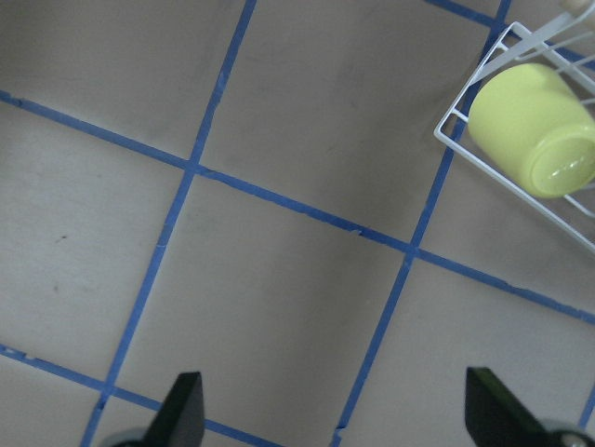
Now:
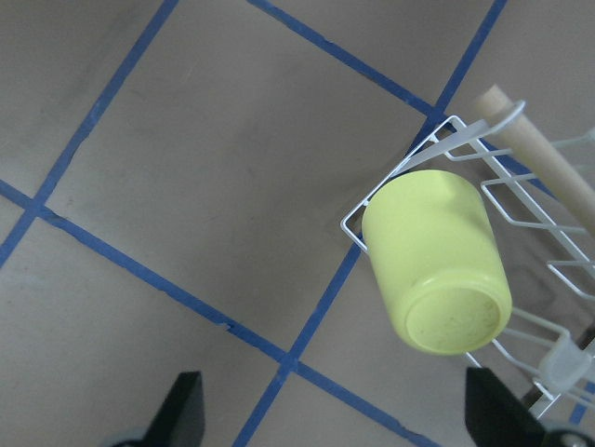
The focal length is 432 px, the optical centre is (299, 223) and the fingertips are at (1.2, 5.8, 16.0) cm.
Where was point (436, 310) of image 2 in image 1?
[553, 161]
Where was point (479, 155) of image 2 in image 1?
[539, 52]
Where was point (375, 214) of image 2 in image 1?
[485, 106]
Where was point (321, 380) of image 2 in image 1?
[439, 260]
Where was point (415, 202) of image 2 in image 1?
[517, 89]
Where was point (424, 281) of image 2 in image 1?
[541, 141]
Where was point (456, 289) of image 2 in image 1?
[567, 140]
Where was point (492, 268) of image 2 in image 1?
[589, 120]
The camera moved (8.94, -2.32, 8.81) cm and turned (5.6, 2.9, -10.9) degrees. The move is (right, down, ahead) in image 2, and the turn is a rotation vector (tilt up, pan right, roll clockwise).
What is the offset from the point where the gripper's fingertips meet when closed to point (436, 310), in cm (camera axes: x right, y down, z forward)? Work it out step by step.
In image 1: (553, 161)
Lens distortion: small
Corrected for the turn = (553, 161) rotated by (-5.6, -2.9, 10.9) degrees = (527, 250)
Disparity in x = 527 - 436 = 91 px
Pixels from centre = 527 - 299 = 228 px
Depth = (focal length * move right - pixels from centre * move ahead) / disparity = (432 * 8.94 - 228 * 8.81) / 91 = (3862.08 - 2008.68) / 91 = 1853.4 / 91 = 20.4 cm
Right of the camera = (x - centre x) * depth / focal length = (436 - 299) * 20.4 / 432 = 6.5 cm
Down from the camera = (y - centre y) * depth / focal length = (310 - 223) * 20.4 / 432 = 4.1 cm
From the fingertips = (right, down, depth) - fingertips = (6.5, 4.1, 20.4) - (1.2, 5.8, 16.0) = (5.3, -1.7, 4.4) cm
Between the fingers? no
